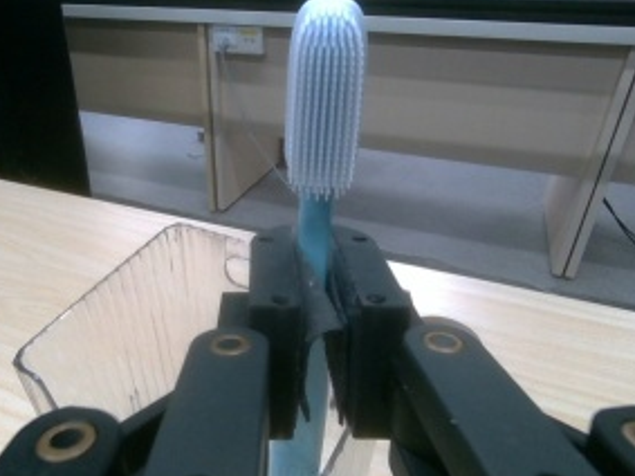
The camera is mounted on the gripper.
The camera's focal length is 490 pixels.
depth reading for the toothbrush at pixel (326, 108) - 84 millimeters
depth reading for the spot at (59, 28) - 1080 millimeters
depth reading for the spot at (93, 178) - 1991 millimeters
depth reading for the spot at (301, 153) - 88 millimeters
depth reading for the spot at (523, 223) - 1810 millimeters
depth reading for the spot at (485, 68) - 1296 millimeters
